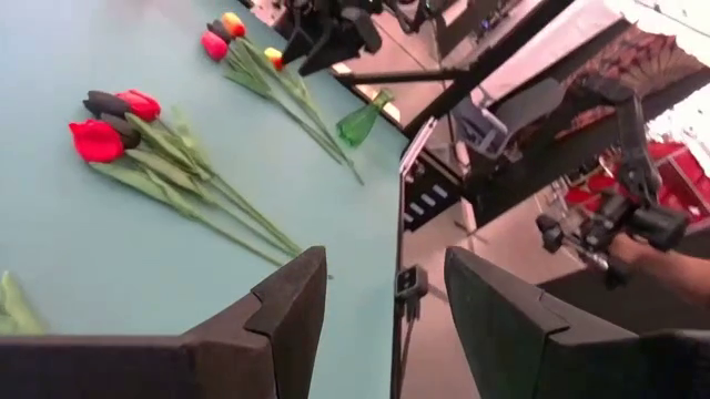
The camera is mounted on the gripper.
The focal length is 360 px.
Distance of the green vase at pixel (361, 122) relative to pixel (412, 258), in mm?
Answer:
1593 mm
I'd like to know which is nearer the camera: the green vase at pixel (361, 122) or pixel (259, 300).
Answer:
pixel (259, 300)
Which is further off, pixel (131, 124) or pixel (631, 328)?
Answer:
pixel (631, 328)
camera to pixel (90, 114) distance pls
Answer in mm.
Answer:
396 mm
